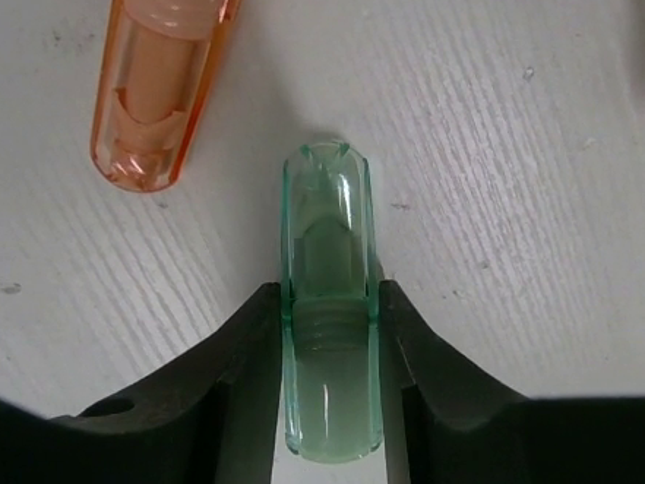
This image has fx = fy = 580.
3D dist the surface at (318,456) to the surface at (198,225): 65 mm
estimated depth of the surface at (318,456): 147 mm
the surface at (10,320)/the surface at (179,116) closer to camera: the surface at (179,116)
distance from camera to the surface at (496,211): 147 mm
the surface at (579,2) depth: 129 mm
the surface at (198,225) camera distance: 144 mm
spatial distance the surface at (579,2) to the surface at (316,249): 85 mm
